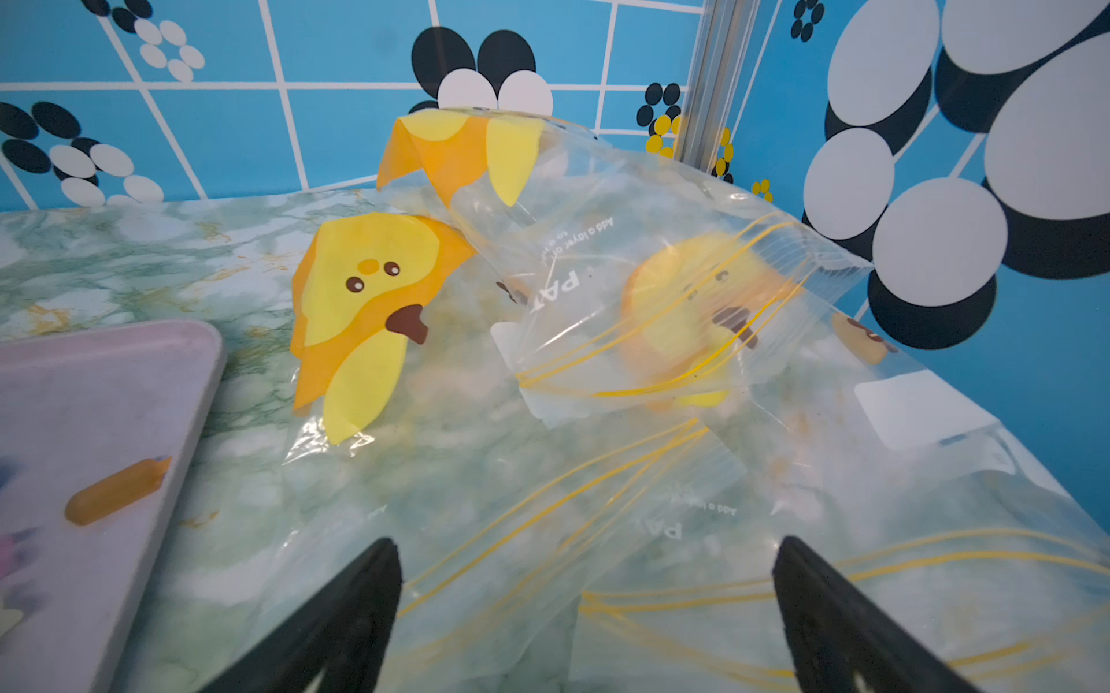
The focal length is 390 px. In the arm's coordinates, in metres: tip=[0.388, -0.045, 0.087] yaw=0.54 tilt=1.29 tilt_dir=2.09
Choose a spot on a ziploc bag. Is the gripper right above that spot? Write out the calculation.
Ziploc bag: at (946, 523)
Going straight down, the gripper lands at: (562, 637)
Gap right in the picture ~ 0.184 m
Gap up in the picture ~ 0.047 m
Picture right, in the arm's axes = (cos(yaw), sin(yaw)) = (cos(0.54), sin(0.54)) = (0.858, 0.514)
Picture up, in the arm's axes = (-sin(yaw), cos(yaw)) = (-0.514, 0.858)
Move = gap right * picture right + gap up * picture up = 0.184 * (0.858, 0.514) + 0.047 * (-0.514, 0.858) = (0.134, 0.135) m
New position = tip + move = (0.388, -0.045) + (0.134, 0.135) = (0.522, 0.090) m
Distance to move = sqrt(0.134**2 + 0.135**2) = 0.190 m
Lined up (within 0.02 m)? 0.190 >= 0.02, so no
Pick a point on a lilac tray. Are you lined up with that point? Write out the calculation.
Lilac tray: at (148, 386)
Going straight down, the gripper lands at: (562, 637)
Gap right in the picture ~ -0.211 m
Gap up in the picture ~ 0.091 m
Picture right, in the arm's axes = (cos(yaw), sin(yaw)) = (cos(0.54), sin(0.54)) = (0.858, 0.514)
Picture up, in the arm's axes = (-sin(yaw), cos(yaw)) = (-0.514, 0.858)
Move = gap right * picture right + gap up * picture up = -0.211 * (0.858, 0.514) + 0.091 * (-0.514, 0.858) = (-0.228, -0.030) m
New position = tip + move = (0.388, -0.045) + (-0.228, -0.030) = (0.160, -0.075) m
Distance to move = sqrt((-0.228)**2 + (-0.030)**2) = 0.230 m
Lined up (within 0.02 m)? 0.230 >= 0.02, so no
